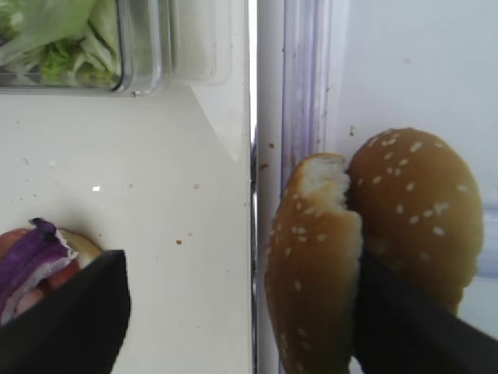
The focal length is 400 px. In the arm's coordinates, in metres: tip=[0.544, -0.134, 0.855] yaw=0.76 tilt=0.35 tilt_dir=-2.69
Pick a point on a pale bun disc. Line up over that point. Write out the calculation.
Pale bun disc: pixel (414, 196)
Where the gripper would land: (293, 195)
Error right in the image ≈ 0.047 m
Error up in the image ≈ 0.026 m
Image right, in the arm's axes = (cos(yaw), sin(yaw)) = (cos(0.76), sin(0.76)) = (0.725, 0.689)
Image up, in the arm's axes = (-sin(yaw), cos(yaw)) = (-0.689, 0.725)
Move = error right × image right + error up × image up = 0.047 × (0.725, 0.689) + 0.026 × (-0.689, 0.725) = (0.016, 0.051) m
Target = tip + move = (0.544, -0.134) + (0.016, 0.051) = (0.560, -0.083) m
Length of the move = √(0.016² + 0.051²) = 0.053 m
Lined up already (within 0.02 m)? 0.053 ≥ 0.02, so no
